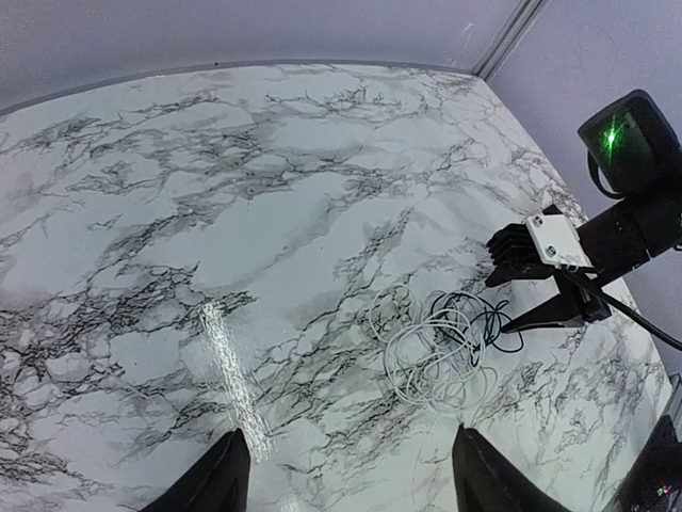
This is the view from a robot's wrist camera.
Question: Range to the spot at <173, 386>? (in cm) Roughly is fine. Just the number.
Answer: 23

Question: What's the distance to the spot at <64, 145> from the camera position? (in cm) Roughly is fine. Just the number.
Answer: 29

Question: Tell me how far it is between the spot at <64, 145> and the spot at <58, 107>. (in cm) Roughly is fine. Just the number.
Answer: 8

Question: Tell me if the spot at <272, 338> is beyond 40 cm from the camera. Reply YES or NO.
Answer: NO

